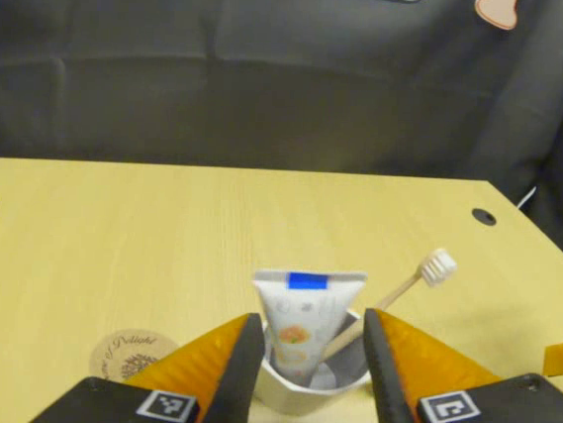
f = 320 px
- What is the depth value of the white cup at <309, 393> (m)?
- 0.172 meters
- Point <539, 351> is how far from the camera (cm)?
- 28.1 centimeters
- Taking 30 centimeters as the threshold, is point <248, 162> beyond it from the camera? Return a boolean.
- True
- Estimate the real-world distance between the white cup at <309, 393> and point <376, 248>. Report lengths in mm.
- 319 millimeters
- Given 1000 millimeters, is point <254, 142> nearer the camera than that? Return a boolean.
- True
